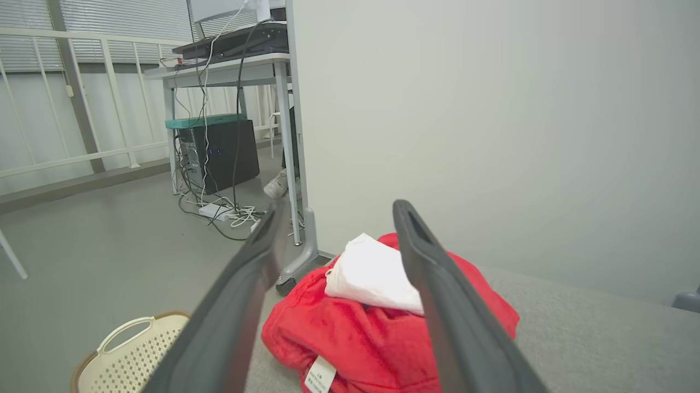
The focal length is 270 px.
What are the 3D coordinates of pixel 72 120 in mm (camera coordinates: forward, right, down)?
(1907, -2070, -527)

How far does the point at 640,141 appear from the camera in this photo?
46.8 cm

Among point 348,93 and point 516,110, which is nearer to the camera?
point 516,110

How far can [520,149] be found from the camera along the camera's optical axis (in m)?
0.575

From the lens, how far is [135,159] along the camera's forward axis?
2310mm

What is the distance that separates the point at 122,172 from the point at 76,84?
73.0 cm

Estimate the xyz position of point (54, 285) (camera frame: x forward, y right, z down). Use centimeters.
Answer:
(102.8, -120.1, 38.8)

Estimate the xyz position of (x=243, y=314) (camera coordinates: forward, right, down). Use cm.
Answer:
(6.7, -2.6, 3.1)

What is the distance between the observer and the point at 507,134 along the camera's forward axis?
0.580 m

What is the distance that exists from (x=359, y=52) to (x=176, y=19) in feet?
7.875

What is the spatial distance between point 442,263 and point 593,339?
341 mm

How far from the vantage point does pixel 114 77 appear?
1.949 metres

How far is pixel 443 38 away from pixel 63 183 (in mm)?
2796

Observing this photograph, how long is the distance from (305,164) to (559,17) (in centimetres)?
73.0

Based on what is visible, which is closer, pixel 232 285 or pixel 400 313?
pixel 232 285

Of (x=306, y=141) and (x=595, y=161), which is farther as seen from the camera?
(x=306, y=141)

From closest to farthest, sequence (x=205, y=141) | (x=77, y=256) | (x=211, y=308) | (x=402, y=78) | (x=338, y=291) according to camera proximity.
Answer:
1. (x=211, y=308)
2. (x=338, y=291)
3. (x=402, y=78)
4. (x=77, y=256)
5. (x=205, y=141)

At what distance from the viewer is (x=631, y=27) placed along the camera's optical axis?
0.427 metres

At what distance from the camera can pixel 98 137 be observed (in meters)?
2.084

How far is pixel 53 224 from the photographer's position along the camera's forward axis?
1.567m

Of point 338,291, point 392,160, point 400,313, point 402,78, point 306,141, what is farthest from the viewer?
point 306,141

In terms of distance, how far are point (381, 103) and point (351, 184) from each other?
0.261 meters

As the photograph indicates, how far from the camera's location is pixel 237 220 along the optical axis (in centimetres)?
144.0
